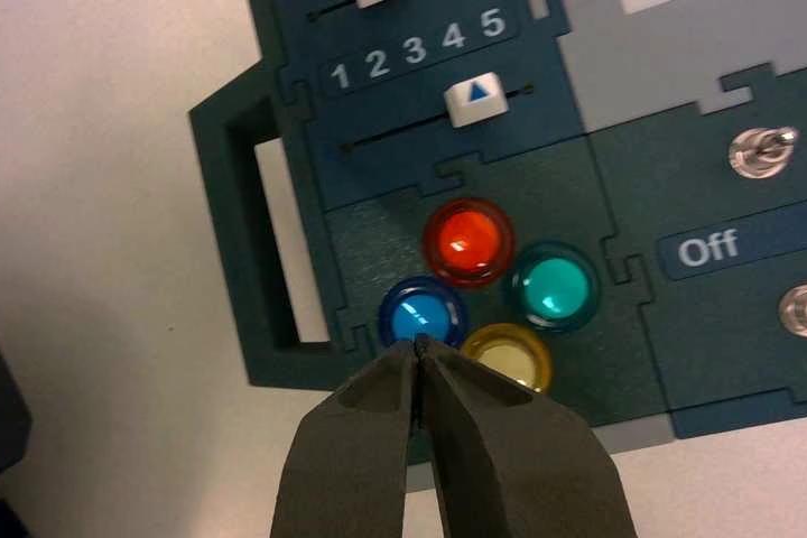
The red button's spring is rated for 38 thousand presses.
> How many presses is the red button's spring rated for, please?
It is rated for 38 thousand presses.
> To pick up the red button at (470, 241), how wide is it across, in meters? Digits only.
0.032
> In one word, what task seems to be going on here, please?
Pressing
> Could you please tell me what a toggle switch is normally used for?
It is normally used to turn something on or off.
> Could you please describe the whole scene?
A dark control board with a handle-like cutout rests on a pale surface. It has a cluster of round coloured buttons, white sliders, printed numbers and metal switches. A dark two-fingered gripper reaches in from the bottom of the view.
